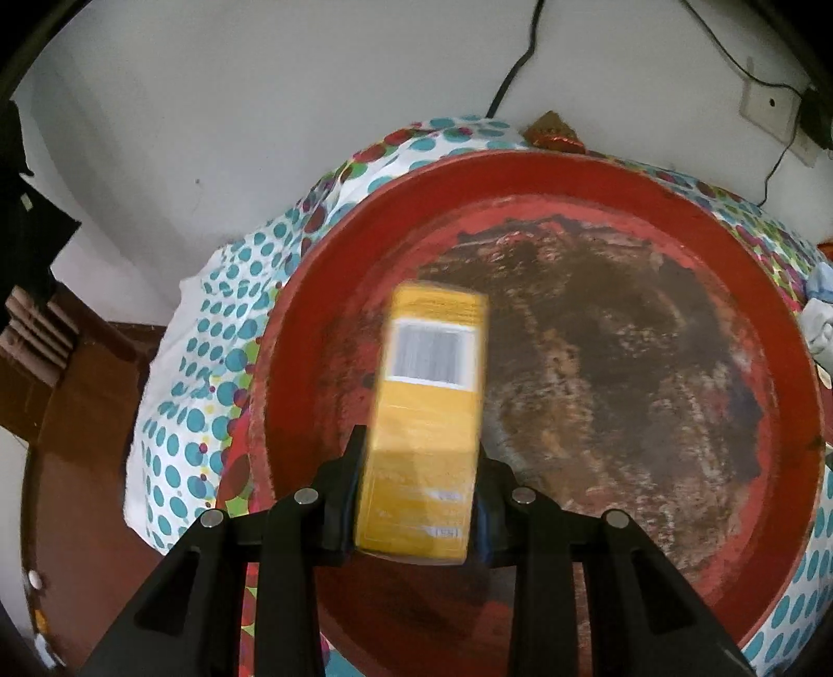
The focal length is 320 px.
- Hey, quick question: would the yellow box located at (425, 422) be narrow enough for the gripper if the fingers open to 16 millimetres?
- No.
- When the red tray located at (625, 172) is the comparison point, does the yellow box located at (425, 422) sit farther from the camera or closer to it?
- Closer.
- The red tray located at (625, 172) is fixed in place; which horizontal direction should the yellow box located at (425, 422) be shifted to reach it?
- Right.
